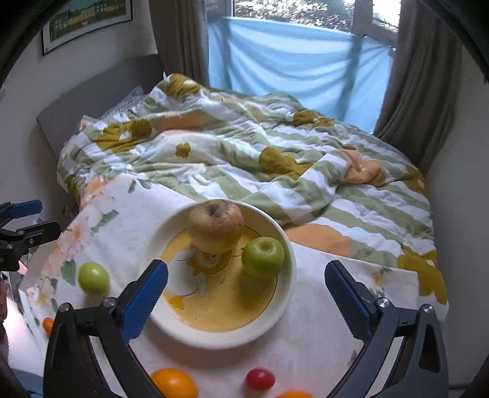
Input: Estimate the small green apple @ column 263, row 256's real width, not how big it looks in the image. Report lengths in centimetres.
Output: It measures about 4.9 cm.
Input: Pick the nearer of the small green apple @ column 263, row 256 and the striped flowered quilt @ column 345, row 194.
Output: The nearer one is the small green apple.
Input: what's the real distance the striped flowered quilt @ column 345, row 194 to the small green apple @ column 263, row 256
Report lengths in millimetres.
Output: They're about 525 mm apart.
